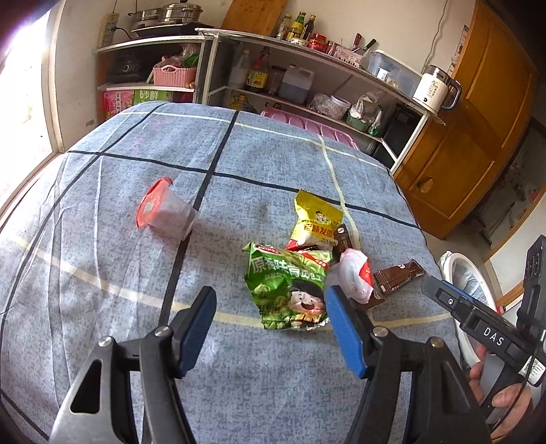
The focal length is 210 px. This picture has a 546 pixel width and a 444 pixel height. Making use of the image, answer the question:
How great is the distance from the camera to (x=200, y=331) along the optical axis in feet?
0.277

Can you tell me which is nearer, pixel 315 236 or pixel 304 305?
pixel 304 305

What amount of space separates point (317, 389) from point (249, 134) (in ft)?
1.124

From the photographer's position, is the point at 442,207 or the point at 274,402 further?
the point at 442,207

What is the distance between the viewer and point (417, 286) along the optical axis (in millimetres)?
200

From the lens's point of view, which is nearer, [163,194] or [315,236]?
[163,194]

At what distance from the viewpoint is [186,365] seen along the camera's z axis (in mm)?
63

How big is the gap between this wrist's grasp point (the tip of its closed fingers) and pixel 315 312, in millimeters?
36

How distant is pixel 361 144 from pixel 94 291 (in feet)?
4.856

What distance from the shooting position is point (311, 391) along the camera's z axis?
0.372 feet

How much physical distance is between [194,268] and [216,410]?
0.104 meters

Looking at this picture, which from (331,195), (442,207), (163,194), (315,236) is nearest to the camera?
(163,194)

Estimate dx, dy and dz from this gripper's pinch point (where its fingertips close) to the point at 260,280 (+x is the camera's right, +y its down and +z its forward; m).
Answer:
(-0.006, -0.004, 0.008)

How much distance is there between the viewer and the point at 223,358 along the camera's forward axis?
11.6 cm

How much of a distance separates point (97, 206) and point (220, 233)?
0.130 metres

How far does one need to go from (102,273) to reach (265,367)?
0.139 metres

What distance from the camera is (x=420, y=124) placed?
69.7 centimetres

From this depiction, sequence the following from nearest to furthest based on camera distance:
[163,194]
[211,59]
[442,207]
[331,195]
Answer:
[163,194] → [331,195] → [211,59] → [442,207]

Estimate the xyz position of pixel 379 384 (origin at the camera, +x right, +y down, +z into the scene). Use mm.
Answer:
(34, 46, 46)

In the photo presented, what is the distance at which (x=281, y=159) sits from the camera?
287 millimetres

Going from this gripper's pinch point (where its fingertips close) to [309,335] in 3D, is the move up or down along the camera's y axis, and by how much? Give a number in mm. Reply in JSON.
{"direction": "down", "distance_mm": 40}

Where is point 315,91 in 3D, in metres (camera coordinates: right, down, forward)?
(0.276, -0.862, 1.028)

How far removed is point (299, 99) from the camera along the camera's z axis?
98.3cm

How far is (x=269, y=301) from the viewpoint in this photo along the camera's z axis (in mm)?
136

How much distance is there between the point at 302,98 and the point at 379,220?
3.377 ft

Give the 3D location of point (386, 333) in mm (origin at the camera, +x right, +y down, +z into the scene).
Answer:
(48, 41, 70)

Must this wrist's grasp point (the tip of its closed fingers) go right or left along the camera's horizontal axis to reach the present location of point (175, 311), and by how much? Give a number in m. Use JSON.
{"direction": "left", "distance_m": 0.064}
